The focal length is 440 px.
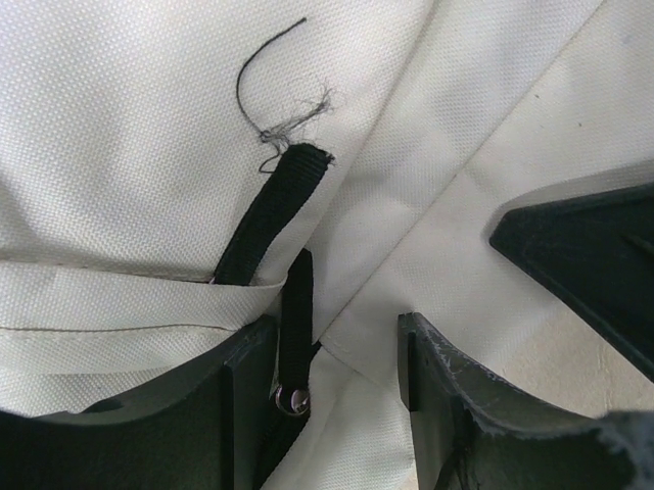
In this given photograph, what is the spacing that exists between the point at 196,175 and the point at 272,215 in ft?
0.07

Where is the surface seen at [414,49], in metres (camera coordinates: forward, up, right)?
(0.118, 0.053, 0.024)

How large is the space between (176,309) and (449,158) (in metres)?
0.09

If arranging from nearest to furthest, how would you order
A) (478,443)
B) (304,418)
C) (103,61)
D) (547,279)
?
1. (478,443)
2. (103,61)
3. (547,279)
4. (304,418)

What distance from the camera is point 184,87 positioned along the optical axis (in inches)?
4.17

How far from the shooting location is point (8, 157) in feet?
0.35

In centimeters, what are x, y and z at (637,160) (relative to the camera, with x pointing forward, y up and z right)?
(13.7, 2.8, 10.3)

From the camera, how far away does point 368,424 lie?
155 mm

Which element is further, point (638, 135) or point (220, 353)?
point (638, 135)

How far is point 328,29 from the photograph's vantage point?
10.7 centimetres

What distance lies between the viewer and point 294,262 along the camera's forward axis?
0.14 metres

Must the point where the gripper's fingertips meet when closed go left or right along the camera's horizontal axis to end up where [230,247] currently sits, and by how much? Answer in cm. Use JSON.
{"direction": "left", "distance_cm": 3.1}

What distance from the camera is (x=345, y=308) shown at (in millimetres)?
144

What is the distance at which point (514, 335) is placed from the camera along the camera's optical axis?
0.506 feet

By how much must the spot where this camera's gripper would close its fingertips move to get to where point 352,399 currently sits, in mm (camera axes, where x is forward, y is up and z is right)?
(6, -28, 4)

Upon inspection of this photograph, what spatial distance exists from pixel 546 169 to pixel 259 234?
9.2cm

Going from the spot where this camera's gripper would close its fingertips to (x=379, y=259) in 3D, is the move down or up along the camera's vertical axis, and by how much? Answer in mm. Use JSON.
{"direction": "up", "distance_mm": 22}

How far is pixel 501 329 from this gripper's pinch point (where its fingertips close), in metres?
0.06

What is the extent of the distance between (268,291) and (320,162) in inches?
1.62

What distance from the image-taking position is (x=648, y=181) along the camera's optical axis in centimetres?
13.8

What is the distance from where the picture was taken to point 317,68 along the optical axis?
109mm

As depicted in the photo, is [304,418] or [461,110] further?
[304,418]

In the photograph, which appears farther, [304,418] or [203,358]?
[304,418]

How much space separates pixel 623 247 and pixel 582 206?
1.5 centimetres

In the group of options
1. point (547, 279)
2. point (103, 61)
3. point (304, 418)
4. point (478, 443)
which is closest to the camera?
point (478, 443)

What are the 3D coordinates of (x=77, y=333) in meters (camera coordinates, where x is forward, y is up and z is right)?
(0.120, -0.023, -0.065)

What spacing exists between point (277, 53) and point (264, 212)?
0.04 m
